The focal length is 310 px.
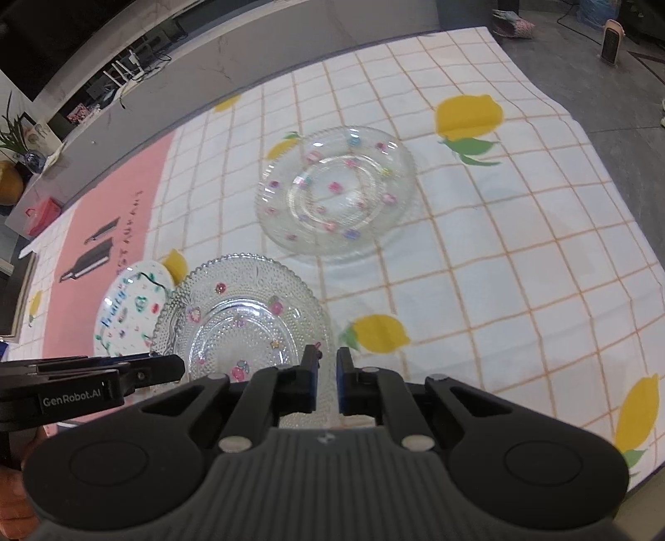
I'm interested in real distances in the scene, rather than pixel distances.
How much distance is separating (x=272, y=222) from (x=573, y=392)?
0.293 metres

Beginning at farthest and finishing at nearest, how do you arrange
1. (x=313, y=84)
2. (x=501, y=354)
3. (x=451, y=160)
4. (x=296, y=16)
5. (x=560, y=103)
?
(x=296, y=16) → (x=560, y=103) → (x=313, y=84) → (x=451, y=160) → (x=501, y=354)

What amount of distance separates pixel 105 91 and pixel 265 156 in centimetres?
171.7

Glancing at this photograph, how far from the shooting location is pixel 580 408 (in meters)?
0.153

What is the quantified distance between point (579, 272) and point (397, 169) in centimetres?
18.8

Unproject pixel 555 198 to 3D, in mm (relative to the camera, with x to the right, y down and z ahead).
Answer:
(204, -74, 218)

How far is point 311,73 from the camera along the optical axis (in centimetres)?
38.7

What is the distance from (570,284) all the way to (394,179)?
17.9 centimetres

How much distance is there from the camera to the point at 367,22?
1.025m

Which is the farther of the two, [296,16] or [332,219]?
[296,16]

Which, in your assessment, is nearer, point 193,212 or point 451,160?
point 451,160

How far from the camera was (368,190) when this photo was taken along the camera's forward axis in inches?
10.77

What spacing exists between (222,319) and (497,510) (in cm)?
18.6

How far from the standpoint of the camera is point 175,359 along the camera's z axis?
0.186 meters

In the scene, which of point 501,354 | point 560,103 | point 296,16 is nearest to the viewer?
point 501,354

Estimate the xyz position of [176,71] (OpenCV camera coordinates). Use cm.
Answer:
(-69.8, -96.2, 107.2)

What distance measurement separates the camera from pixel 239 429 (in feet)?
0.200

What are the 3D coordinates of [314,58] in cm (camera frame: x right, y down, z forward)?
(-6.3, -102.6, 117.3)

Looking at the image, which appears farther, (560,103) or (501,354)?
(560,103)

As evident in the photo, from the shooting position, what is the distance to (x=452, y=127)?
0.276 meters

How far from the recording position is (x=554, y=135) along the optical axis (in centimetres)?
23.9

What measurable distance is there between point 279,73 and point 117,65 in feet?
3.003

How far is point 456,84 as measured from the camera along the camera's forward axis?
12.01 inches
